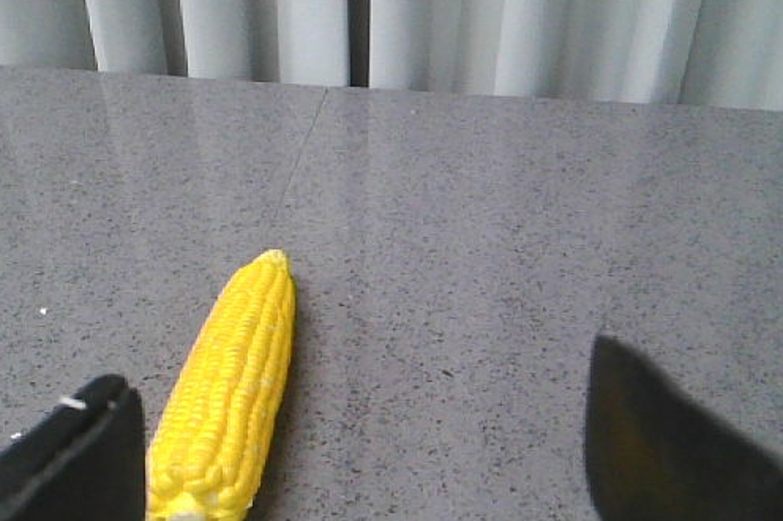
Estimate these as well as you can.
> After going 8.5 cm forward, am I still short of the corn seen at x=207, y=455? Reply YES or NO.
YES
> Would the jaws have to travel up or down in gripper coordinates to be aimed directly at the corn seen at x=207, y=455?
Down
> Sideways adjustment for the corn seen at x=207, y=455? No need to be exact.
Left: 6 cm
